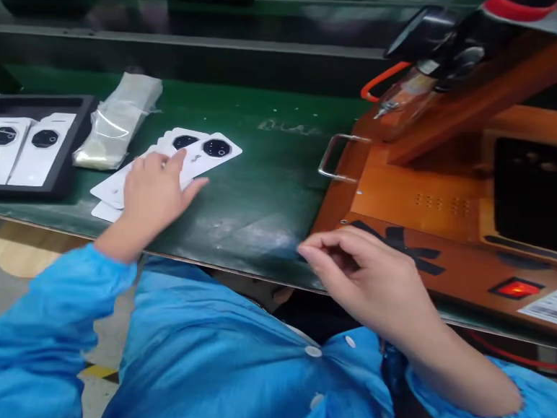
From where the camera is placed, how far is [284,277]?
362mm

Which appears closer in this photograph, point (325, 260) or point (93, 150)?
point (325, 260)

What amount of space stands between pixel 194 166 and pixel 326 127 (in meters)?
0.279

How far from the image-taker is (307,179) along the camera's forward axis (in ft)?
1.450

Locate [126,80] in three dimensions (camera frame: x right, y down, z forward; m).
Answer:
(-0.293, -0.352, 0.387)

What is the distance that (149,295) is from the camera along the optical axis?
42.7cm

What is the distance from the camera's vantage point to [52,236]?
49.6cm

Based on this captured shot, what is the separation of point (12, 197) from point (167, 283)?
1.219 feet

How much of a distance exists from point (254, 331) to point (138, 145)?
17.92 inches

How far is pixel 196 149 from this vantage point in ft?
1.293

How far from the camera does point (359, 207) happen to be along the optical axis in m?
0.311

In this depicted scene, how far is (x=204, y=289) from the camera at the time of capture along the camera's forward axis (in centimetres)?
44.7

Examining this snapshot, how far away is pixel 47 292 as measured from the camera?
0.180 metres

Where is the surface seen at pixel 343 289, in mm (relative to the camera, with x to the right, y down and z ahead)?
(49, 90, 232)

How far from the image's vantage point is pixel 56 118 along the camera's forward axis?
0.322m

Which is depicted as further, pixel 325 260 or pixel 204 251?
pixel 204 251

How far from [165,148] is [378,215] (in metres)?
0.341

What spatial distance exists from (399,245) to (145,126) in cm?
46.7

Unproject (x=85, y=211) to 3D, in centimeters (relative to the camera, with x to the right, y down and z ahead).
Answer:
(-30.2, 0.6, 29.5)

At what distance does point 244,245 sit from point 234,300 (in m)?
0.170
